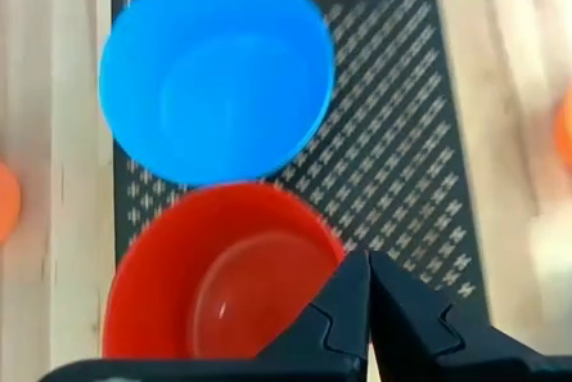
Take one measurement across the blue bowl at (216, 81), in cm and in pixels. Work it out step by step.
Actual span ≈ 11.8 cm
Opposite edges: (100, 79), (333, 79)
Span in the image = 333 − 100 = 233 px
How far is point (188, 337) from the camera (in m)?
0.23
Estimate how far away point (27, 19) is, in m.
0.43
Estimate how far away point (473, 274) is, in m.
0.24
